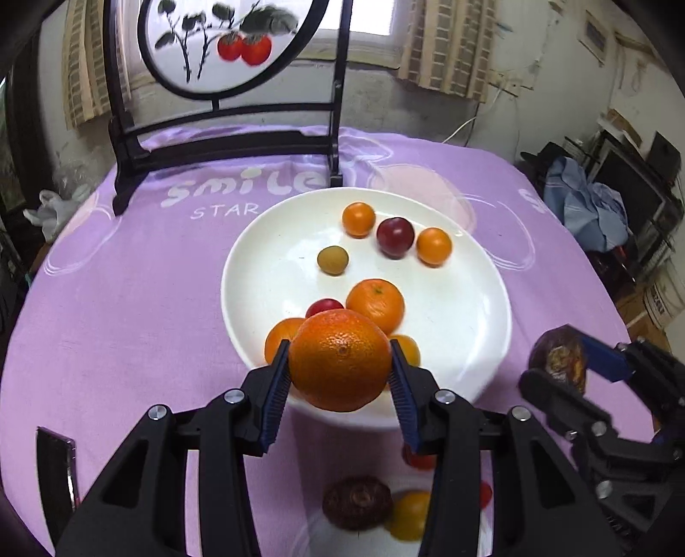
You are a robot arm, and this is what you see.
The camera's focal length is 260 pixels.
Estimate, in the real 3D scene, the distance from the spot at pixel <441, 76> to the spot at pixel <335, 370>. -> Around 34.6 inches.
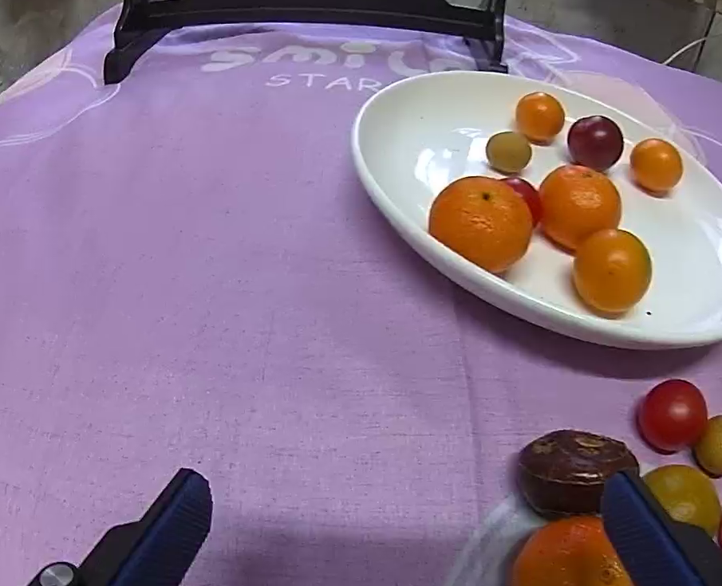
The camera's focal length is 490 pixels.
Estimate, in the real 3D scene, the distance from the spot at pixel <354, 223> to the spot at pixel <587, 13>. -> Around 40.4 inches.
